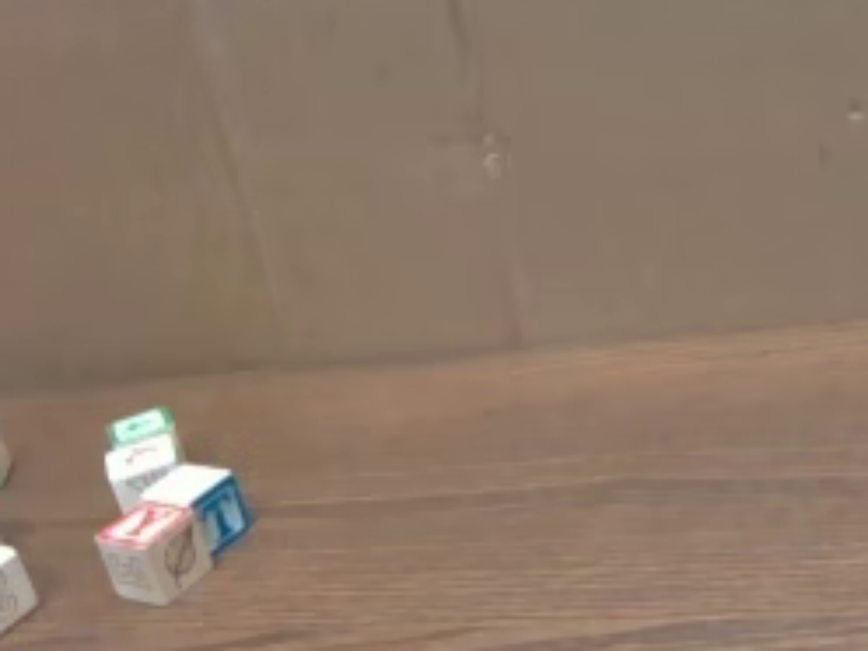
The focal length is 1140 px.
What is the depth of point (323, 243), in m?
0.651
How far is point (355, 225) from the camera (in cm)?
64.3
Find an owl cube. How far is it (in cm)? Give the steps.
Pixel: (194, 488)
Edges: (172, 474), (243, 530)
Size in pixels = √((243 − 172)² + (530 − 474)²) = 90 px
Real size ≈ 4.0 cm
Depth = focal length × real size ÷ size in pixels = 1140 × 4.0 ÷ 90 = 50.7 cm
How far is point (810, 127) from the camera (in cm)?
57.5
